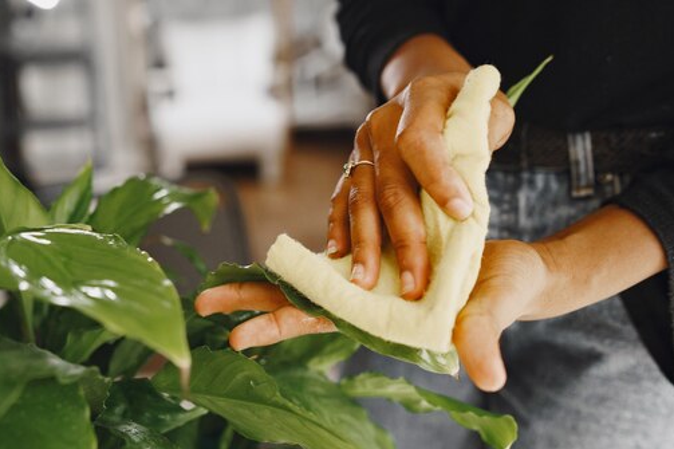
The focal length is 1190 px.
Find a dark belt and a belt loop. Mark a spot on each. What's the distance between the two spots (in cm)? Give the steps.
Dark belt: pixel (583, 154), depth: about 84.8 cm
Belt loop: pixel (580, 165), depth: about 85.1 cm
Offset across the image: about 0.7 cm
Depth offset = 85.1 - 84.8 = 0.3 cm
Distance = sqrt(offset across the image^2 + depth offset^2) = sqrt(0.7^2 + 0.3^2) = 0.8 cm
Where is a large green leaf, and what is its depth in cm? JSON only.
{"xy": [342, 325], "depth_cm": 64.7}
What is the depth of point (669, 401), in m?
0.834
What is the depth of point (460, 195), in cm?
65.3
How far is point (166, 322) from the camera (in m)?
0.518
